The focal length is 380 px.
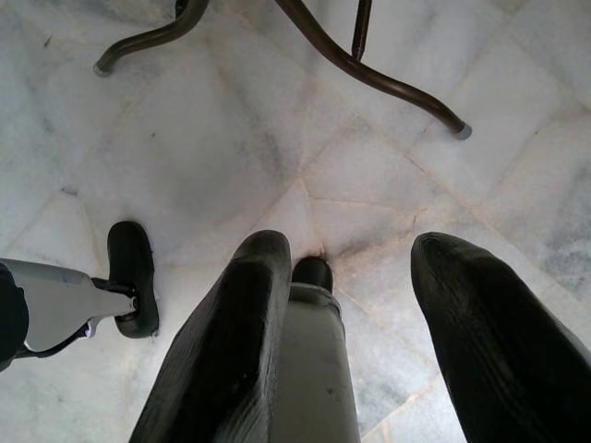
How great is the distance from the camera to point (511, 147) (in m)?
0.63

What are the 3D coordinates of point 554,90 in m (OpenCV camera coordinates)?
(0.441, -0.217, 0.628)

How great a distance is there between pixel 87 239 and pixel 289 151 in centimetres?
38.9

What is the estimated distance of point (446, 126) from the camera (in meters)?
0.60

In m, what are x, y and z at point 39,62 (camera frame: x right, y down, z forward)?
(-0.463, -0.281, 0.667)

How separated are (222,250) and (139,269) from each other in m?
0.14

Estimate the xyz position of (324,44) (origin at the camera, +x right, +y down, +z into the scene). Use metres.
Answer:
(0.036, -0.213, 0.455)

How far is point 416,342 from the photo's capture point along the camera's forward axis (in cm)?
61.7

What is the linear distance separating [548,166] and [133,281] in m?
0.72

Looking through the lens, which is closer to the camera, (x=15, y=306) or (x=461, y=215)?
(x=15, y=306)

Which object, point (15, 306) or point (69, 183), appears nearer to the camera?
point (15, 306)

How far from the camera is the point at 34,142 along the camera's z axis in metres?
0.66

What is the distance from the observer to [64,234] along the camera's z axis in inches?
25.81

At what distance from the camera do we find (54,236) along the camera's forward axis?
2.153ft

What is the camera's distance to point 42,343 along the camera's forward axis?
35.7cm

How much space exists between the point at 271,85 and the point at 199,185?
0.700ft

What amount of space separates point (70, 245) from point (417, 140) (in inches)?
24.98

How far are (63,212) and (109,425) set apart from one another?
1.258ft

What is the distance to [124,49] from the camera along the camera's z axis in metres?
0.59

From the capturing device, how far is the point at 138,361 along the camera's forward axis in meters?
0.65

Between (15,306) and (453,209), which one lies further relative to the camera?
(453,209)
